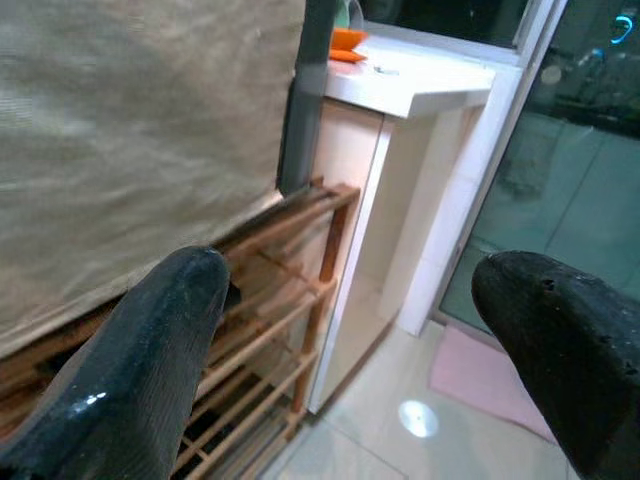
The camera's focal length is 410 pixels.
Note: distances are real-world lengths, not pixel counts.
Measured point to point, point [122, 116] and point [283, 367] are 61.9 cm apart.
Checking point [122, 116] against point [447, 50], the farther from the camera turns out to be point [447, 50].
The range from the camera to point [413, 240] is 101.4 cm.
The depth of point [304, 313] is 76.0 cm.
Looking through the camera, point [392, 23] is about 109.5 cm away.
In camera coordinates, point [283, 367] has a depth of 78.8 cm.
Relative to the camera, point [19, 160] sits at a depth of 23.5 cm.
